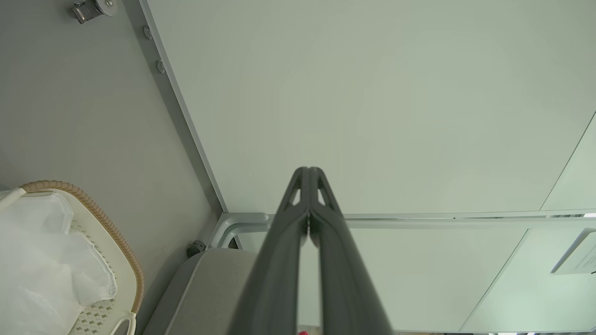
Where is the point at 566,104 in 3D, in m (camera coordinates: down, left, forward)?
(-0.156, -0.665, 0.547)

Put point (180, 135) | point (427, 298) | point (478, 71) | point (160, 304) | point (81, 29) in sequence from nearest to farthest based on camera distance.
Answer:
point (81, 29) → point (478, 71) → point (160, 304) → point (180, 135) → point (427, 298)

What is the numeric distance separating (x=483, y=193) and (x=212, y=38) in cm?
91.9

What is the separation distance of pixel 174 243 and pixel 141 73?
0.514m

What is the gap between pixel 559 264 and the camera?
90.5 centimetres

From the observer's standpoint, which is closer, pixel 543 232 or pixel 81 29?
pixel 81 29

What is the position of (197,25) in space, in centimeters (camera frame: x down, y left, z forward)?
(-34.6, 24.4, 57.0)

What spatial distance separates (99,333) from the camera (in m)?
0.392

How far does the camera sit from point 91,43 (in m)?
0.498

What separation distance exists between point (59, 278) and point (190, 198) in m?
0.465

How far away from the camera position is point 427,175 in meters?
0.742

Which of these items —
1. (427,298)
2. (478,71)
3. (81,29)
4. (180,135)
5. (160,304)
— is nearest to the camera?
(81,29)

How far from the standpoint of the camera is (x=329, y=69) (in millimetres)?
594

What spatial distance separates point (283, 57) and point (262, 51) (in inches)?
2.14

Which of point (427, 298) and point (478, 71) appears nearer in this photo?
point (478, 71)

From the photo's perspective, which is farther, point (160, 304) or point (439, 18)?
point (160, 304)

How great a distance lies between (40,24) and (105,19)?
155 mm

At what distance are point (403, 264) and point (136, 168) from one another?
1040 millimetres

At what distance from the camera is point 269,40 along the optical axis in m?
0.573

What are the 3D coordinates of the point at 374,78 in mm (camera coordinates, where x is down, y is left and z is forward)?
(-222, -190, 589)

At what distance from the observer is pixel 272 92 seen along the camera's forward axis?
652mm

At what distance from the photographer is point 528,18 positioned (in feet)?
1.515

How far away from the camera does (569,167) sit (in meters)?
0.653
